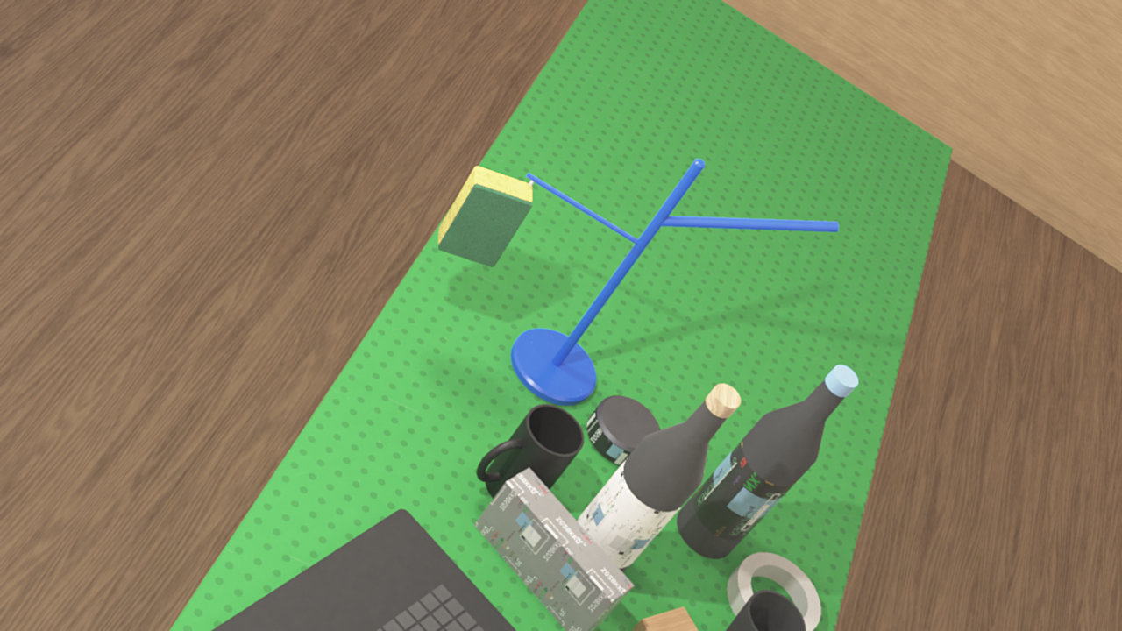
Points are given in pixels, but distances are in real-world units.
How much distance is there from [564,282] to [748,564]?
17.46 inches

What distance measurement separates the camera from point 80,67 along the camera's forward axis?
131.63 inches

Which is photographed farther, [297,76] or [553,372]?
[297,76]

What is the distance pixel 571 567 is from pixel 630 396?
1.200 feet

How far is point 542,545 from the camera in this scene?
1.766m

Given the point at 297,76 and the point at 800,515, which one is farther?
the point at 297,76

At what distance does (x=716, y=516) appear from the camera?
6.258 feet

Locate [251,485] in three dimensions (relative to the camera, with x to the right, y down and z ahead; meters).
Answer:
(-0.527, 0.288, 2.876)

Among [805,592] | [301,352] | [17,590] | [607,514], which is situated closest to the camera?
[607,514]

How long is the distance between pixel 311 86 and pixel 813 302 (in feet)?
5.301

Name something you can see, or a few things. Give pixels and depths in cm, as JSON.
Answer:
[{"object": "mug", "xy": [534, 449], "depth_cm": 179.5}, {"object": "bottle", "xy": [656, 481], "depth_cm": 172.0}]

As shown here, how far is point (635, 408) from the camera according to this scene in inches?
78.94

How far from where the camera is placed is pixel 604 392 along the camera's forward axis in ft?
6.734

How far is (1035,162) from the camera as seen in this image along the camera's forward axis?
4.592 metres

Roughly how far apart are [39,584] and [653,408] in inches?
42.45

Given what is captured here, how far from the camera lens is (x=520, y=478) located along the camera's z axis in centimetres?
178.0

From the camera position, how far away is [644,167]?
94.13 inches

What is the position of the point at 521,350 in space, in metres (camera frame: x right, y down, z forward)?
(-0.047, 0.042, 2.012)
